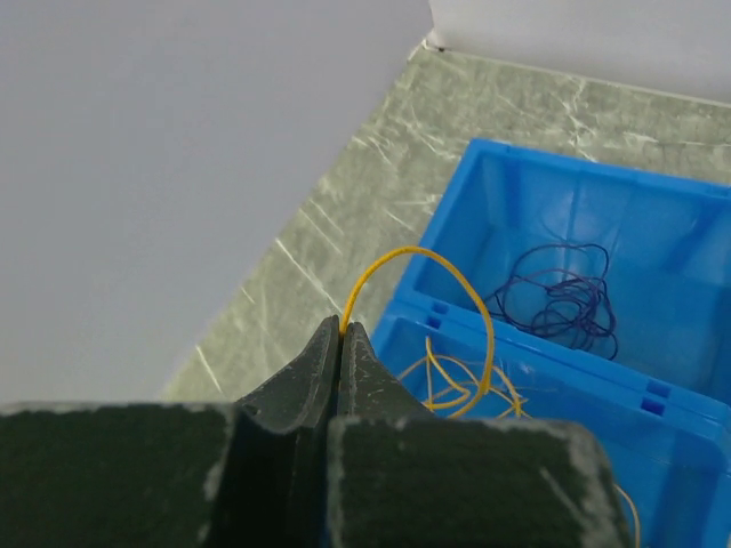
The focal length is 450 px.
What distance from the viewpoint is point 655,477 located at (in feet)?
1.046

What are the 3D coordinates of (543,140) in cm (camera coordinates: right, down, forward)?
(19.1, -14.5, 47.4)

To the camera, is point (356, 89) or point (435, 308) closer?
point (435, 308)

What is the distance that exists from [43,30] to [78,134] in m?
0.066

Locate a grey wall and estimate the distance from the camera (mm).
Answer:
[171, 171], 393 mm

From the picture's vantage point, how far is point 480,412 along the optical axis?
36.7 cm

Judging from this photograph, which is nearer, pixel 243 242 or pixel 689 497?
pixel 689 497

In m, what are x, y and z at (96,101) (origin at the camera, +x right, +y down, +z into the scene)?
(-0.195, -0.128, 0.322)

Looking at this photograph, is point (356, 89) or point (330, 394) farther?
point (356, 89)

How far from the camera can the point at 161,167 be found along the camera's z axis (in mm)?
383

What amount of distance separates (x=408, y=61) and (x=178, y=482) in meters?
0.638

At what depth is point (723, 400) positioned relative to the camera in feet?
1.076

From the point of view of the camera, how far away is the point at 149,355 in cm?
45.3

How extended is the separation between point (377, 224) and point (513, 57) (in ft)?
0.939

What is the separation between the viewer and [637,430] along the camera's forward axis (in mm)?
279

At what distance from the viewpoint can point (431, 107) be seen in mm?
543

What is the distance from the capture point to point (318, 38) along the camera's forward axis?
1.504 ft

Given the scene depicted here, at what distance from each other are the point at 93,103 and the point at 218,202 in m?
0.145
